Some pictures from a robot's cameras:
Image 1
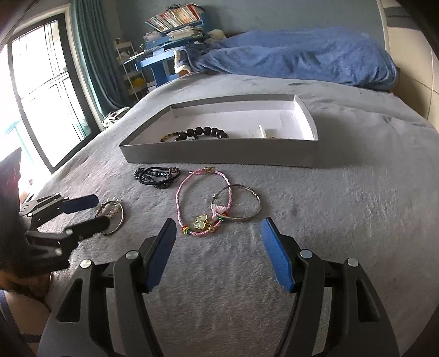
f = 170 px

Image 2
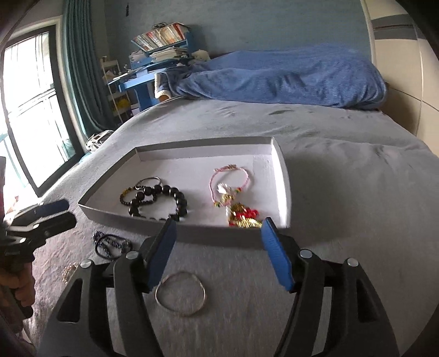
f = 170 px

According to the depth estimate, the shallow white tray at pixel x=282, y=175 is 19.4 cm from the camera.
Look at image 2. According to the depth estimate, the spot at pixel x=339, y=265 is 6.3 cm from the camera.
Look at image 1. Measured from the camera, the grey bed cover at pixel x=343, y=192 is 14.3 cm away.
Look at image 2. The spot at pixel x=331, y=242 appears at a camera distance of 14.0 cm.
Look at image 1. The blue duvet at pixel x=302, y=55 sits 64.7 cm from the camera.
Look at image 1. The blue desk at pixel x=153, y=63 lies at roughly 133.5 cm from the camera.
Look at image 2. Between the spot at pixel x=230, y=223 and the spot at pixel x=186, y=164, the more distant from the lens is the spot at pixel x=186, y=164.
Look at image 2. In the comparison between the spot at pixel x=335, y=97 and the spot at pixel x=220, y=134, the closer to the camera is the spot at pixel x=220, y=134.
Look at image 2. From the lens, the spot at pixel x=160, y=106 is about 77.4 cm away.
